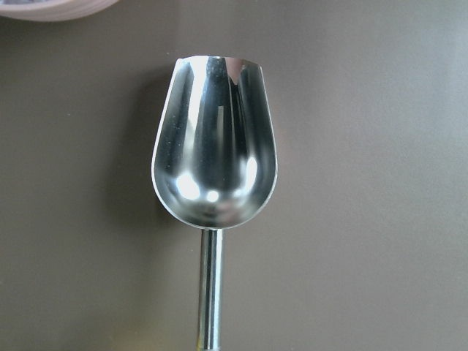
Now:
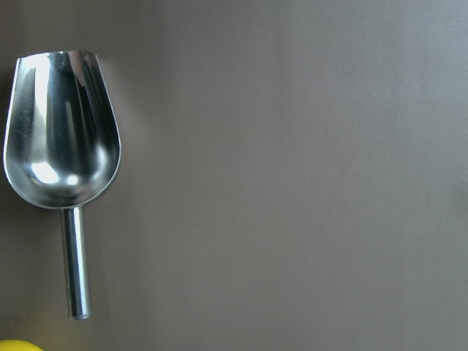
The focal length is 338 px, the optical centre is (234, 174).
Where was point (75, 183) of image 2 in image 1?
[216, 199]
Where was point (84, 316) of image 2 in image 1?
[214, 350]
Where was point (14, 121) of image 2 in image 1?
[164, 126]
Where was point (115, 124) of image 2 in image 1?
[273, 148]
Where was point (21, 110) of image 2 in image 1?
[171, 115]
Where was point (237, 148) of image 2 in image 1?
[379, 185]
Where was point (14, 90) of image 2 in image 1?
[169, 93]
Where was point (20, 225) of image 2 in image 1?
[139, 234]
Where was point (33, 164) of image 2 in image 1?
[176, 174]
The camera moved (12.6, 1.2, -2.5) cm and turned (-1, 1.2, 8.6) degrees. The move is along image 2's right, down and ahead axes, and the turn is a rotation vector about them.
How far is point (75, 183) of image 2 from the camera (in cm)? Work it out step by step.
Same point in image 1: (216, 199)
Lens distortion: small
With the camera's turn undone = (216, 199) rotated by (1, -1.2, -8.6) degrees = (212, 196)
Shift in x = 212 - 75 = 137 px
Pixels from centre = 212 - 234 = -22 px
Depth = (focal length * move right - pixels from centre * move ahead) / shift = (338 * 12.6 - (-22) * (-2.5)) / 137 = (4258.8 - 55) / 137 = 4203.8 / 137 = 30.7 cm
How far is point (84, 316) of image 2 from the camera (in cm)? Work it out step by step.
Same point in image 1: (214, 350)
Lens distortion: small
With the camera's turn undone = (214, 350) rotated by (1, -1.2, -8.6) degrees = (233, 344)
Shift in x = 233 - 84 = 149 px
Pixels from centre = 233 - 234 = -1 px
Depth = (focal length * move right - pixels from centre * move ahead) / shift = (338 * 12.6 - (-1) * (-2.5)) / 149 = (4258.8 - 2.5) / 149 = 4256.3 / 149 = 28.6 cm
